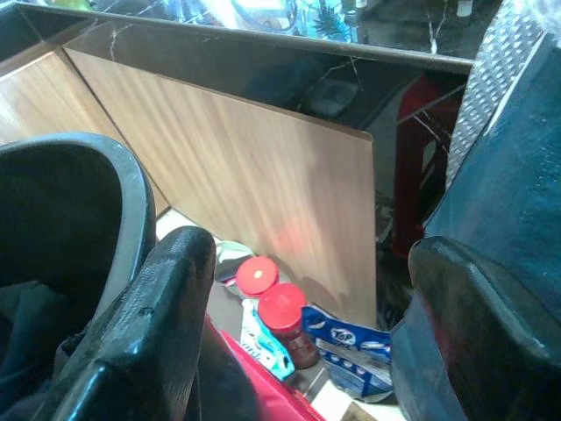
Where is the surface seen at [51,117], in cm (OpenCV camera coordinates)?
(-64.9, -23.9, 98.6)

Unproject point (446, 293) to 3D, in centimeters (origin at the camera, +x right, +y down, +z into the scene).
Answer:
(3.9, 2.1, 8.5)

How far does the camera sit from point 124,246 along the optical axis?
0.380 ft

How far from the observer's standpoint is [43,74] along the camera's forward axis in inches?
36.88

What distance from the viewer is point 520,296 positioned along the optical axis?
0.217 feet

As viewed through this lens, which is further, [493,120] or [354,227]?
[354,227]

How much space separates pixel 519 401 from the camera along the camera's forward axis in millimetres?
60

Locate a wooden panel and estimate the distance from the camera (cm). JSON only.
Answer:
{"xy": [246, 175], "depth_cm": 71.1}

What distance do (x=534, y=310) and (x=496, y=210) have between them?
0.597 ft

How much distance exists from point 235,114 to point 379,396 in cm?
69.5

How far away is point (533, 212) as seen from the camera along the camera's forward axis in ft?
0.645

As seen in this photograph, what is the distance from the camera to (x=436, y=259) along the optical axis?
90 millimetres

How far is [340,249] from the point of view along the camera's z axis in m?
0.649

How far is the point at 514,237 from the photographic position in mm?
214

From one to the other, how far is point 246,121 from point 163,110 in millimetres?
294

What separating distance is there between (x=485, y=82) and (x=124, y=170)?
22.6cm

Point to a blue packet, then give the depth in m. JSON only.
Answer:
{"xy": [351, 343], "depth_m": 0.723}

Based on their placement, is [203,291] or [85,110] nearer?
[203,291]

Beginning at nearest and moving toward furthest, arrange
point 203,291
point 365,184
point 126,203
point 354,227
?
1. point 203,291
2. point 126,203
3. point 365,184
4. point 354,227
